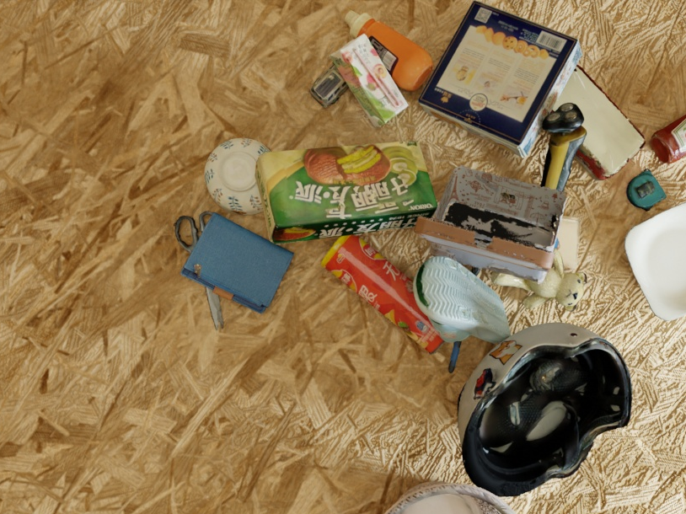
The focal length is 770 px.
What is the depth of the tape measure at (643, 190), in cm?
122.0
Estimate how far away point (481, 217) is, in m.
1.002
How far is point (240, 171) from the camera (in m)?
1.095
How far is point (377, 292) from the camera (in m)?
1.115
